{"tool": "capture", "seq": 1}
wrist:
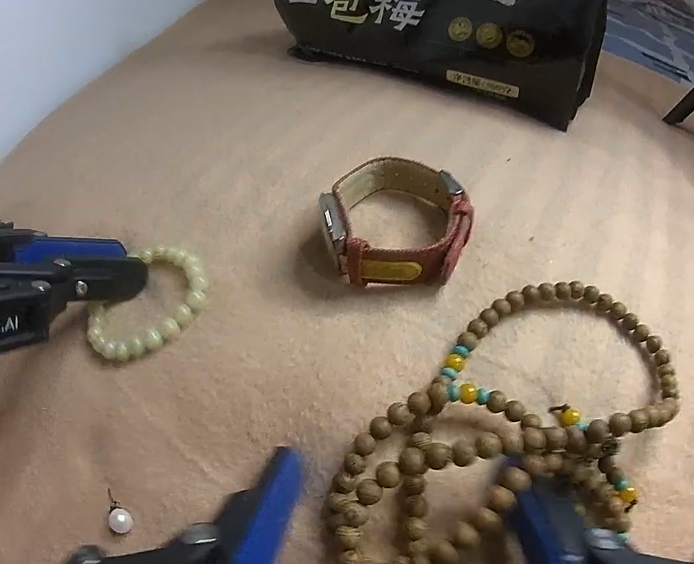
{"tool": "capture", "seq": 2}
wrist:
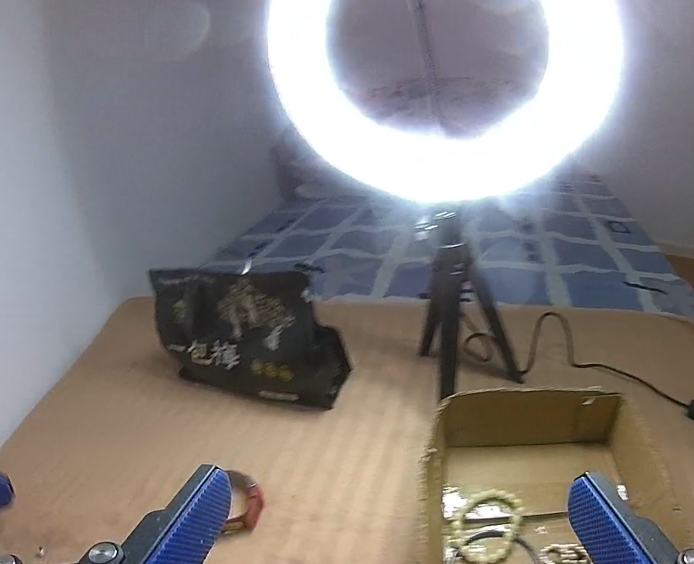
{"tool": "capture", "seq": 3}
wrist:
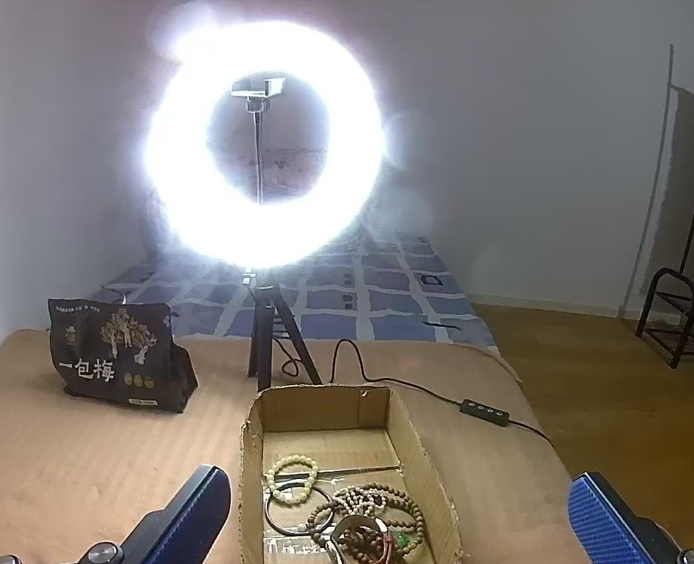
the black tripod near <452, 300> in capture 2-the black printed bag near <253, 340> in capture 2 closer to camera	black tripod
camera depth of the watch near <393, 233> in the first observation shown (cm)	16.6
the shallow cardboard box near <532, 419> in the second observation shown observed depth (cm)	31.0
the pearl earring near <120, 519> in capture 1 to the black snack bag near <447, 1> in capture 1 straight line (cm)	30.1
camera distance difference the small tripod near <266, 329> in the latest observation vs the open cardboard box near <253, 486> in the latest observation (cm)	14.9
